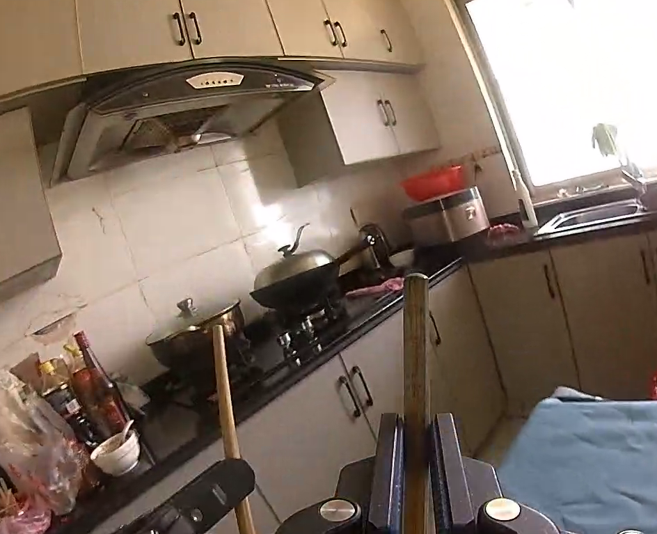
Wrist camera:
- Which is at a greater distance from the camera, point (475, 500) or point (220, 477)? Answer in a sentence.
- I'd go with point (220, 477).
- Calculate the distance from point (452, 228) to point (475, 500). Answer in a sentence.
- It comes to 1.59 m.
- Is point (443, 326) less than 1.9 m away from where the picture was taken?
- yes
- I want to know how far point (646, 113) is from point (220, 477). Tell me briefly.
- roughly 2.05 m
- Compute the depth of point (113, 457) in camera coordinates. Tell me briefly.
- Maybe 0.74 m.
